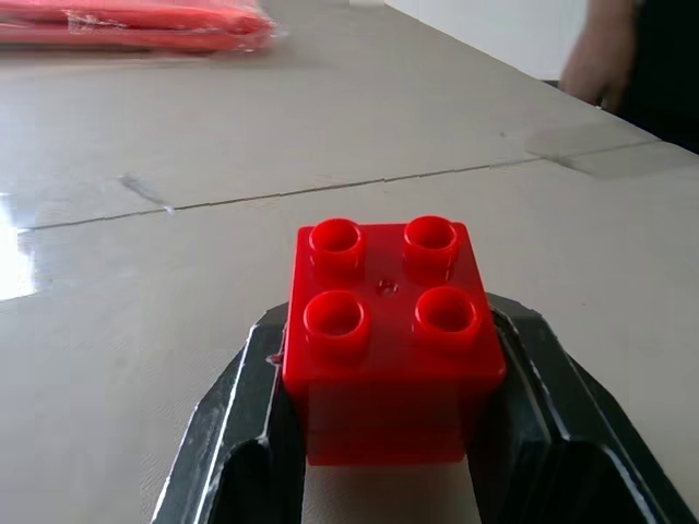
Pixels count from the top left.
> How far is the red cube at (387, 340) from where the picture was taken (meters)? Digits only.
0.064
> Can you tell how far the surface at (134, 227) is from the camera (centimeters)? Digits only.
15.6
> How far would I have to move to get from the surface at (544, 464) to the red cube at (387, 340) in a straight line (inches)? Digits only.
1.0
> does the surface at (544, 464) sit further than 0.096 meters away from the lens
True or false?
false
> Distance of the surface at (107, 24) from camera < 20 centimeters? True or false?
false
